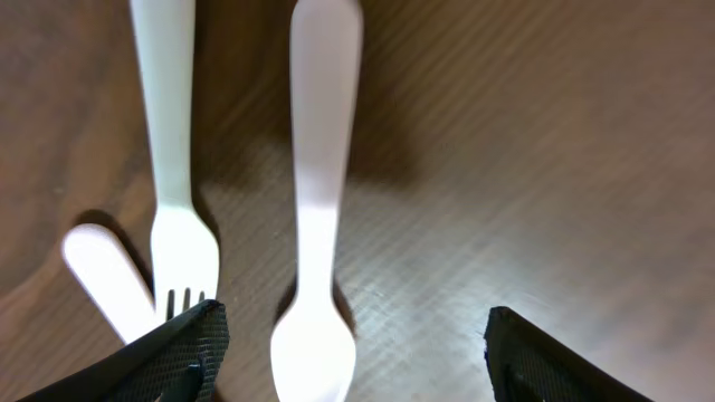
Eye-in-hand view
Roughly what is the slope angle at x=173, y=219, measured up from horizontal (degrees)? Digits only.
1
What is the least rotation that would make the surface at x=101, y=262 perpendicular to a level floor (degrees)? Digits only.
88
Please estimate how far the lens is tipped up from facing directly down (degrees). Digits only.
14
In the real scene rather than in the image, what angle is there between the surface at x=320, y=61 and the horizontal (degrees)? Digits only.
2
